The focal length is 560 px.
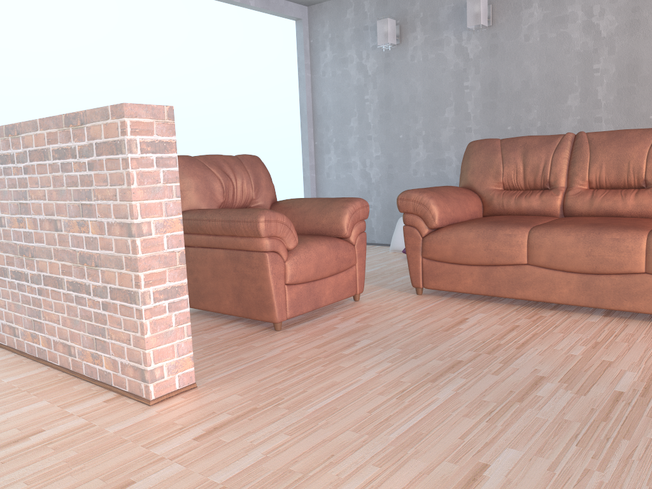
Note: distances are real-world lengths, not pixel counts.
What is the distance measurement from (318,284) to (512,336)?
3.39 feet

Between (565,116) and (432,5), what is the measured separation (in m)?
1.57

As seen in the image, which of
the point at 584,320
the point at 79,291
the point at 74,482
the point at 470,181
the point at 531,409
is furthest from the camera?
the point at 470,181

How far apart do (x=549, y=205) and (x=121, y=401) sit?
2.69 meters

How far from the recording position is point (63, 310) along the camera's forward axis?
234 centimetres

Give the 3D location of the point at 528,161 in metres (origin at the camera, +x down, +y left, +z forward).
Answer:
(-0.54, -1.32, 3.66)

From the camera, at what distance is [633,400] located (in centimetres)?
189

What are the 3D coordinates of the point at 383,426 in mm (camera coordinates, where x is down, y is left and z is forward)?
(573, -182, 1779)

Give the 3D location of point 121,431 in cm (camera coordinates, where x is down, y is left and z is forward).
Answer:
(60, 66, 182)

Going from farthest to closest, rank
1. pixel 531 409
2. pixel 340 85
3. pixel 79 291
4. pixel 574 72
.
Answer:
1. pixel 340 85
2. pixel 574 72
3. pixel 79 291
4. pixel 531 409

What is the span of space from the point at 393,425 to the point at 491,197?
234cm

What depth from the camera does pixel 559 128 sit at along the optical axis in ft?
14.7

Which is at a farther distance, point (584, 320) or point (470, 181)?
point (470, 181)

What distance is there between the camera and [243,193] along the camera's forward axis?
3.48 m

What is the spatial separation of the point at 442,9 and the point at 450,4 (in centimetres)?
8

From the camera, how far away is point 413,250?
346cm

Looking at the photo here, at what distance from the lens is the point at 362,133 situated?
5.66 m

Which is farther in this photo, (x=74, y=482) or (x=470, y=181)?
(x=470, y=181)

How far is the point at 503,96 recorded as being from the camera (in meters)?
4.73

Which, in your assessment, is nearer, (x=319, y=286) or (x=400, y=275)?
(x=319, y=286)

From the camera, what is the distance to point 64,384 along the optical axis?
2256 millimetres

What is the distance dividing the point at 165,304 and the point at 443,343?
4.10 feet

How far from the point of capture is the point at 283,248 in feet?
9.27
